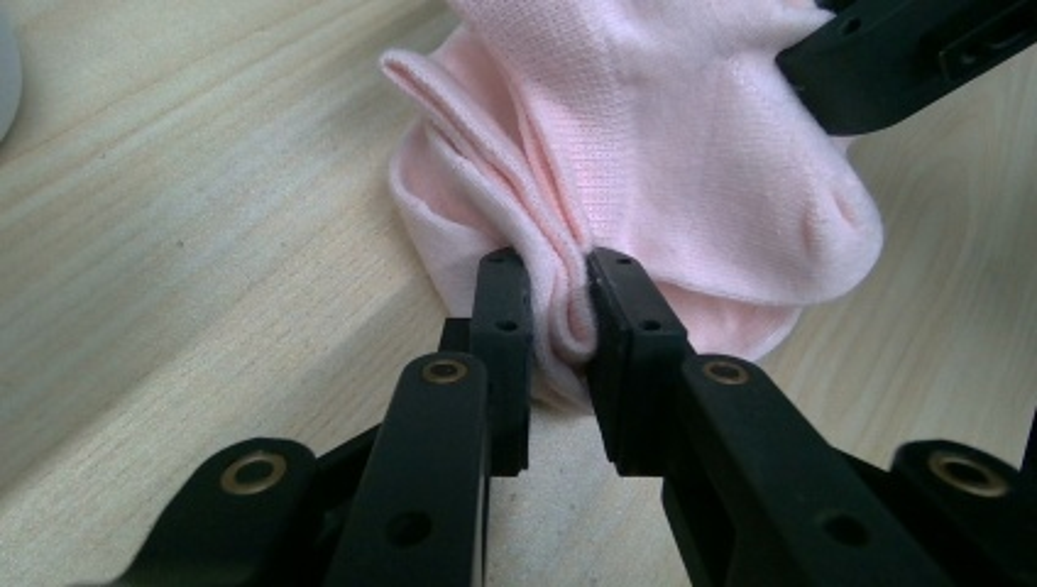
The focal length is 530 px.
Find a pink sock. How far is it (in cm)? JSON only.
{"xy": [617, 133], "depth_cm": 9.0}
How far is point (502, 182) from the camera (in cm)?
8.7
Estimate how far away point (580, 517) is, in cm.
11.0
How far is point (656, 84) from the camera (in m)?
0.085
